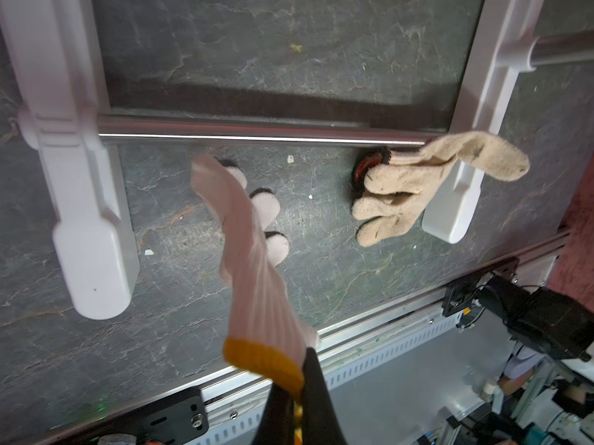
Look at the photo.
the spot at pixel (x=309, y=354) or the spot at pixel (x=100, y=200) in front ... the spot at pixel (x=309, y=354)
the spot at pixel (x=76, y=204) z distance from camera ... 141 millimetres
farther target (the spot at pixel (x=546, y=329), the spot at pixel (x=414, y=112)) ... the spot at pixel (x=546, y=329)
